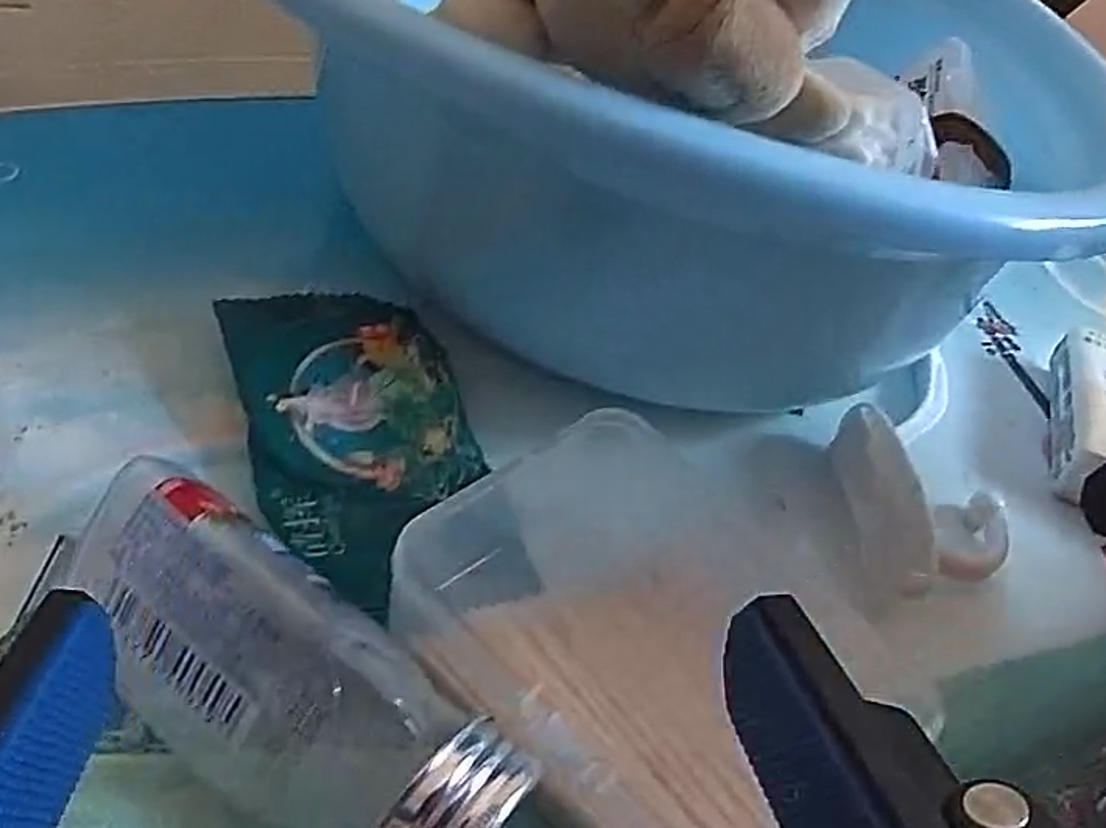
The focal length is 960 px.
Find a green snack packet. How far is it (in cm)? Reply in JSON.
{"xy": [352, 400], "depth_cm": 20.3}
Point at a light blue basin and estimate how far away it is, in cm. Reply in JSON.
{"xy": [656, 254], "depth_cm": 17.4}
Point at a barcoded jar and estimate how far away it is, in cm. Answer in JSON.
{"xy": [250, 668], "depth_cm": 12.9}
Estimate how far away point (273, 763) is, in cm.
12.5
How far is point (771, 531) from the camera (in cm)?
20.4
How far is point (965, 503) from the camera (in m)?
0.22
